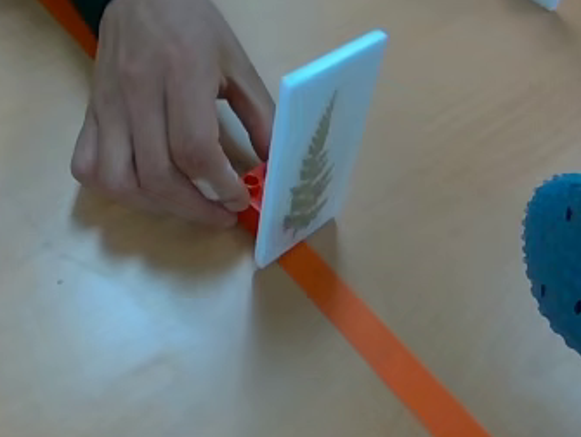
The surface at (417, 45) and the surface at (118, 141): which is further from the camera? surface at (417, 45)
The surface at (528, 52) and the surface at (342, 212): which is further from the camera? surface at (528, 52)
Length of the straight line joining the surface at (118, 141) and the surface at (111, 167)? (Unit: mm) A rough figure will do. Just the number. 13
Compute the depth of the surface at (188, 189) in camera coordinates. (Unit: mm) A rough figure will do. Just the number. 314
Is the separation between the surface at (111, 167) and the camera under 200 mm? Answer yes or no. no
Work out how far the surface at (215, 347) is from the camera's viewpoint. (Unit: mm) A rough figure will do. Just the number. 305
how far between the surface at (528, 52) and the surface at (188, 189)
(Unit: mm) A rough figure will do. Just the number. 249
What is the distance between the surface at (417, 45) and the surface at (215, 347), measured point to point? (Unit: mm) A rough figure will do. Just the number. 234
